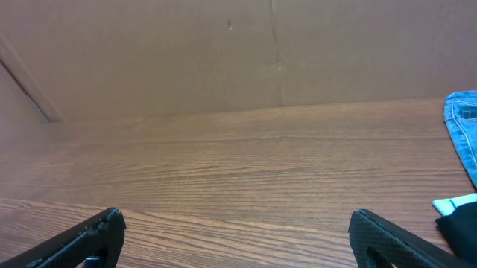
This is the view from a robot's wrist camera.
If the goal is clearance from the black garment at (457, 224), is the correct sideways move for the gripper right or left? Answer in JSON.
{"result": "left"}
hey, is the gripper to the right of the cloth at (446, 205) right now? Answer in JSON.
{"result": false}
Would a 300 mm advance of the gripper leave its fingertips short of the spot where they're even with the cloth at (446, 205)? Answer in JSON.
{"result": false}
